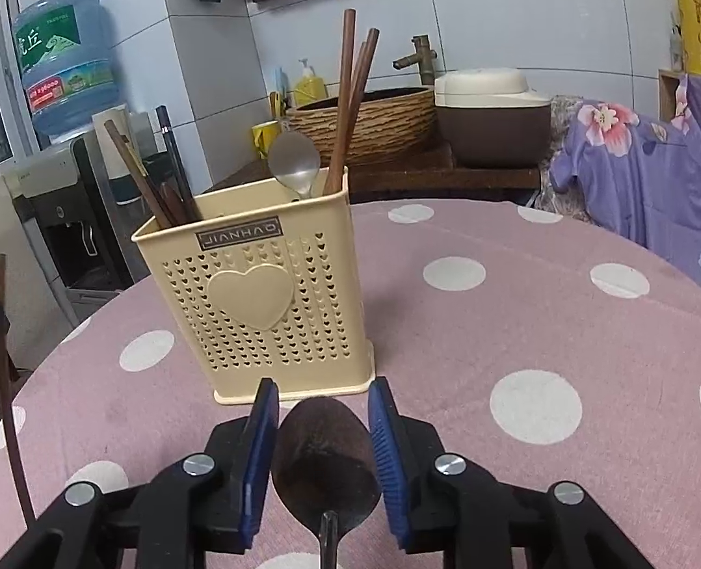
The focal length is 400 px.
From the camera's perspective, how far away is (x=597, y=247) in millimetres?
417

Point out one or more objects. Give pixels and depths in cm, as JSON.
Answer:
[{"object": "dark spoon", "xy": [325, 458], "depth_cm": 10.4}, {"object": "table", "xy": [585, 387], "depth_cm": 25.6}, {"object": "holder", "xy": [251, 291], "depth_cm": 25.0}]

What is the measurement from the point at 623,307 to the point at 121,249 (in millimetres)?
1033

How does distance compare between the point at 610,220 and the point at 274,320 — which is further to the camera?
the point at 610,220

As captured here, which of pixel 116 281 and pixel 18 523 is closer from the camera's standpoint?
pixel 18 523

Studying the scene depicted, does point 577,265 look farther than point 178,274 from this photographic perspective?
Yes

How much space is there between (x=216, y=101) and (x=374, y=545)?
3.634 feet

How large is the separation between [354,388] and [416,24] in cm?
111.0

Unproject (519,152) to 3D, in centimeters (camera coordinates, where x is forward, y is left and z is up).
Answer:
(68.3, -32.5, 24.9)

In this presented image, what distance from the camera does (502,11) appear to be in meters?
0.893

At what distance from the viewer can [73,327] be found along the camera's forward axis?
1.056 metres

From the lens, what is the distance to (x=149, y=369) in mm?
365

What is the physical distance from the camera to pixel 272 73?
1.188 m

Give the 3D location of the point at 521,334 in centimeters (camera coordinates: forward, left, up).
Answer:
(32.1, -14.8, -4.3)

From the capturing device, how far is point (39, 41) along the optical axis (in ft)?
2.028

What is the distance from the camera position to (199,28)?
2.883 feet

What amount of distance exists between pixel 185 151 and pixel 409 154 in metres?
0.594

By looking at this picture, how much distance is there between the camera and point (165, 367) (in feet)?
1.187
